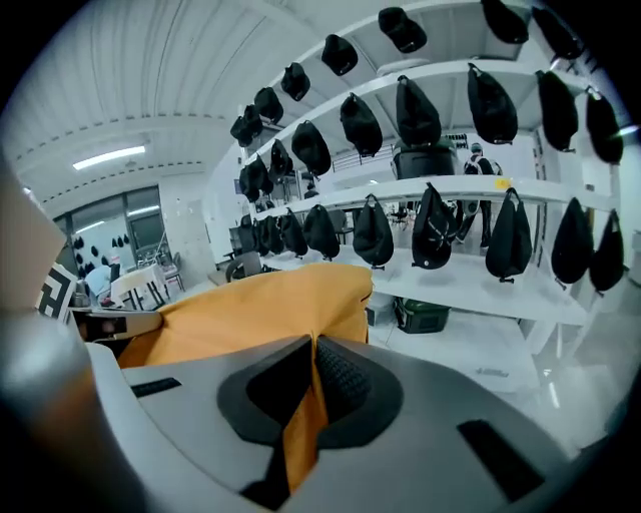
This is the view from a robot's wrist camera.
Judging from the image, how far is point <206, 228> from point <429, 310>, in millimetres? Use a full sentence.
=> A straight line from point <206, 228> to point <429, 310> would be 4021 millimetres long.
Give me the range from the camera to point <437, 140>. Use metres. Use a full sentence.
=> Looking through the camera, point <437, 140> is about 0.312 metres away.
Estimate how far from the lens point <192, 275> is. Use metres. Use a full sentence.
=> Looking through the camera, point <192, 275> is about 2.689 metres away.
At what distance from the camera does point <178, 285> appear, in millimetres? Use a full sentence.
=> The camera is separated from point <178, 285> by 2412 millimetres.
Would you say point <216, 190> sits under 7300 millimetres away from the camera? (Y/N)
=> Y
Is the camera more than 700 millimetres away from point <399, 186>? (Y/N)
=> N
